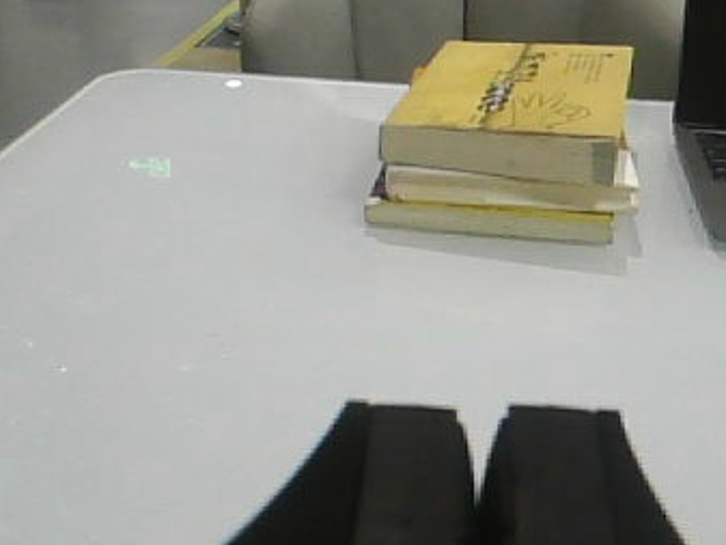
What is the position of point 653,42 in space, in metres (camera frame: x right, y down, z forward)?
(0.304, -0.242, 1.078)

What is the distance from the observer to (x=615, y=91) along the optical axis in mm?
691

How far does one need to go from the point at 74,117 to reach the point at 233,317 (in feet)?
1.145

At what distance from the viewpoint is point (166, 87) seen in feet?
2.991

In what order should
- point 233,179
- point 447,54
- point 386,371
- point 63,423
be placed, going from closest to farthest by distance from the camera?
point 63,423 < point 386,371 < point 233,179 < point 447,54

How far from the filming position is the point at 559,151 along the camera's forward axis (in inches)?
24.44

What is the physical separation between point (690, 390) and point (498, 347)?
97 millimetres

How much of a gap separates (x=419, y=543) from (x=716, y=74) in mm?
774

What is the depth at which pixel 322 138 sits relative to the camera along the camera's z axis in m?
0.804

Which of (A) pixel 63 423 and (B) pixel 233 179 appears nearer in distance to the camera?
(A) pixel 63 423

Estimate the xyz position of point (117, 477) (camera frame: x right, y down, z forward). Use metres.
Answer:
(-0.097, 0.082, 0.443)

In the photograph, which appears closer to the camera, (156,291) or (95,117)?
(156,291)

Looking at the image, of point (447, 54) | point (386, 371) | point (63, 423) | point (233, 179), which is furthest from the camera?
point (447, 54)

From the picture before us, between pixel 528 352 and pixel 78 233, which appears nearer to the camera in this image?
pixel 528 352

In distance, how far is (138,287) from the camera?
591 mm

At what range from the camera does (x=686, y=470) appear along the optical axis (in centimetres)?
43.9

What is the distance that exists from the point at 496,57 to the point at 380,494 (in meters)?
0.714

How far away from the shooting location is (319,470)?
10.3 cm

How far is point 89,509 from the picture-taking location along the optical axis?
0.425 metres

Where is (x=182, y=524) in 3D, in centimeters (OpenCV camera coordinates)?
(-6.8, 9.5, 41.6)

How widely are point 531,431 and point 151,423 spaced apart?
38.8 cm

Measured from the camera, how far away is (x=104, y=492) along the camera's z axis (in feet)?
1.426

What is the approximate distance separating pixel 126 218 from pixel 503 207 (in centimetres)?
23.2
